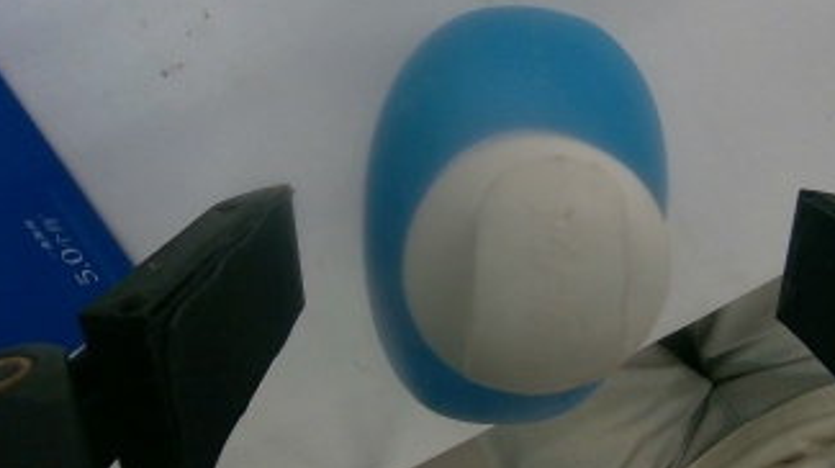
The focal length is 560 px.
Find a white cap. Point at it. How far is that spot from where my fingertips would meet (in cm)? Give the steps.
Where the fingertips would meet: at (534, 204), depth ~ 11.2 cm
White cap: at (538, 255), depth ~ 5.8 cm
Ahead = object depth - fingertip depth = 5.8 - 11.2 = -5.4 cm
Right of the fingertips ~ -0.5 cm
Down from the fingertips ~ 0.2 cm
Distance = sqrt(ahead**2 + right**2 + down**2) = sqrt((-5.4)**2 + (-0.5)**2 + 0.2**2) = 5.4 cm
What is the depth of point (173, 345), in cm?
6.3
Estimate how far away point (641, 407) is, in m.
0.428
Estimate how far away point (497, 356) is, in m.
0.063
